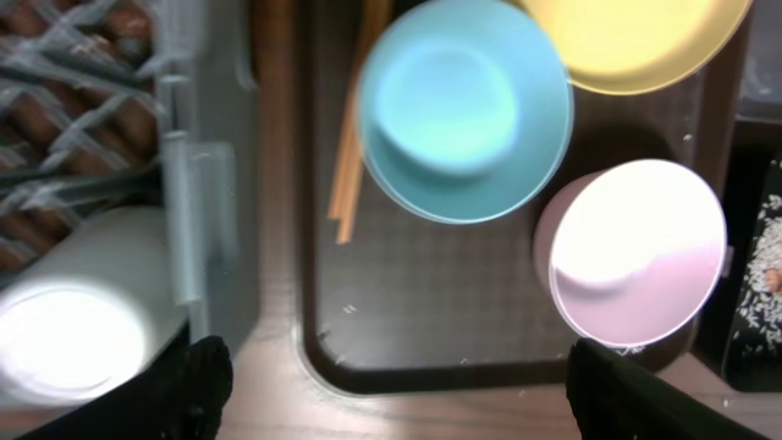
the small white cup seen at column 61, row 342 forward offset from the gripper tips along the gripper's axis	4.5 cm.
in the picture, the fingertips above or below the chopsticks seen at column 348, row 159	Below.
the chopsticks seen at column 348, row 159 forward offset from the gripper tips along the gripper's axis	17.2 cm.
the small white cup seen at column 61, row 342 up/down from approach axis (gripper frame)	Down 3.8 cm.
